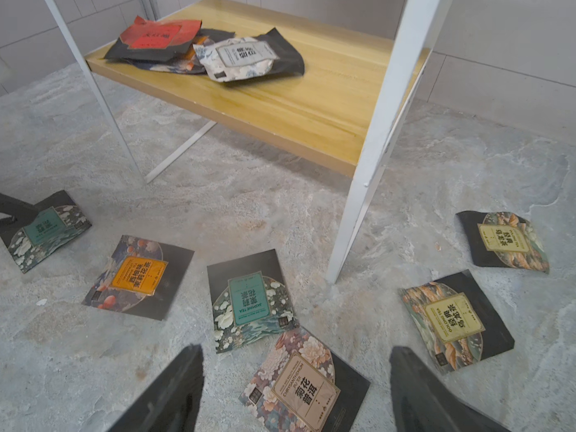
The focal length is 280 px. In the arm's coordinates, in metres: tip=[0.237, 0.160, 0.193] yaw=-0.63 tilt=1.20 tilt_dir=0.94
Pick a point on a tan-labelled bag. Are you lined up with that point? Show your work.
Tan-labelled bag: at (306, 383)
Spot straight below the gripper: (295, 424)
Error right in the picture ≈ 0.009 m
Error up in the picture ≈ 0.028 m
Picture right, in the arm's axes = (cos(yaw), sin(yaw)) = (cos(-0.63), sin(-0.63)) = (0.808, -0.589)
Picture up, in the arm's axes = (-sin(yaw), cos(yaw)) = (0.589, 0.808)
Move = error right × picture right + error up × picture up = 0.009 × (0.808, -0.589) + 0.028 × (0.589, 0.808) = (0.024, 0.017) m
New position = tip + move = (0.237, 0.160) + (0.024, 0.017) = (0.261, 0.177) m
Length of the move = √(0.024² + 0.017²) = 0.029 m
Lined up (within 0.02 m)? 0.029 ≥ 0.02, so no
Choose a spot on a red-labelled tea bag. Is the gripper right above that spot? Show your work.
Red-labelled tea bag: at (159, 37)
Spot straight below the gripper: (295, 424)
Error right in the picture ≈ -0.141 m
Error up in the picture ≈ 0.273 m
Picture right, in the arm's axes = (cos(yaw), sin(yaw)) = (cos(-0.63), sin(-0.63)) = (0.808, -0.589)
Picture up, in the arm's axes = (-sin(yaw), cos(yaw)) = (0.589, 0.808)
Move = error right × picture right + error up × picture up = -0.141 × (0.808, -0.589) + 0.273 × (0.589, 0.808) = (0.047, 0.304) m
New position = tip + move = (0.237, 0.160) + (0.047, 0.304) = (0.284, 0.464) m
Length of the move = √(0.047² + 0.304²) = 0.308 m
Lined up (within 0.02 m)? 0.308 ≥ 0.02, so no
